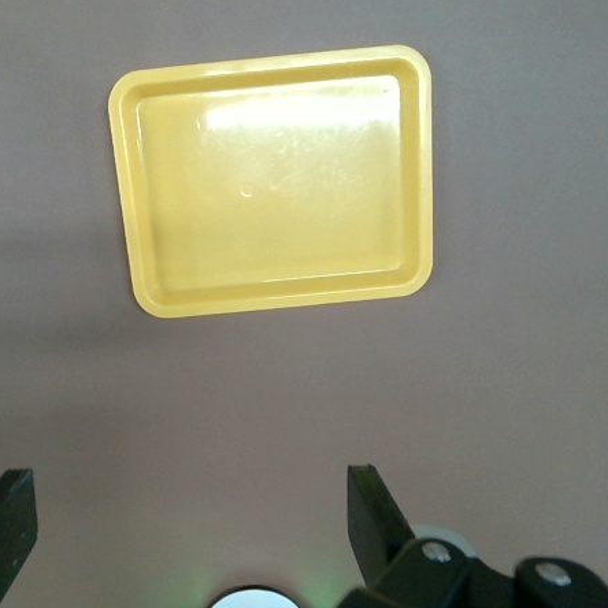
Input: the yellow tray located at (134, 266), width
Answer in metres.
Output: 0.336 metres
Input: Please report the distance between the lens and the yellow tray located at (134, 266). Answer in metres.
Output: 0.587 metres
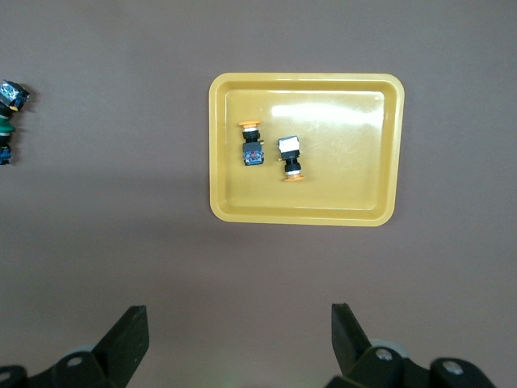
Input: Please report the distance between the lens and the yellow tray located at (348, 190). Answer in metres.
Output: 0.582 metres
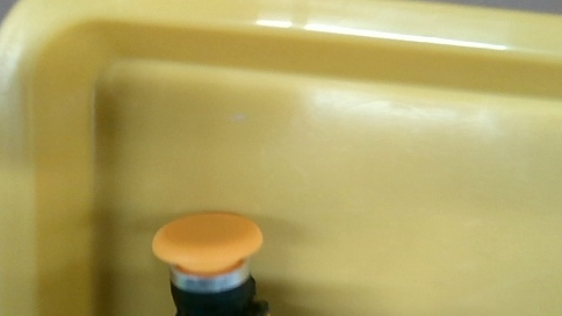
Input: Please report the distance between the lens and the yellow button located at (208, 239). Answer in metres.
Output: 0.159 metres
